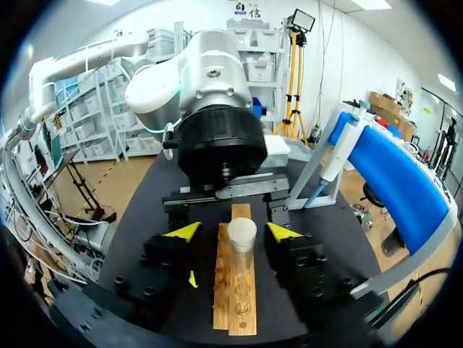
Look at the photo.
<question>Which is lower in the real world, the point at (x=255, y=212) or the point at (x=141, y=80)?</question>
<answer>the point at (x=255, y=212)</answer>
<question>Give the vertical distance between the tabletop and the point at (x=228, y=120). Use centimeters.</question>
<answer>~28.7 cm</answer>
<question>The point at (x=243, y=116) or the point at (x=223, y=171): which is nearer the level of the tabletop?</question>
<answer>the point at (x=223, y=171)</answer>
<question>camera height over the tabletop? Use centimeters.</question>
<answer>~31.7 cm</answer>
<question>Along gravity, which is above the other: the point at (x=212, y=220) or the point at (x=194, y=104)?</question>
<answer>the point at (x=194, y=104)</answer>
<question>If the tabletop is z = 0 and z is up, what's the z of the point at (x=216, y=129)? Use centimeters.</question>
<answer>~28.3 cm</answer>
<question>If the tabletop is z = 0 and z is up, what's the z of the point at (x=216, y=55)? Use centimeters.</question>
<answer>~34.4 cm</answer>
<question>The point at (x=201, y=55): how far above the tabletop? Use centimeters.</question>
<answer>~34.7 cm</answer>
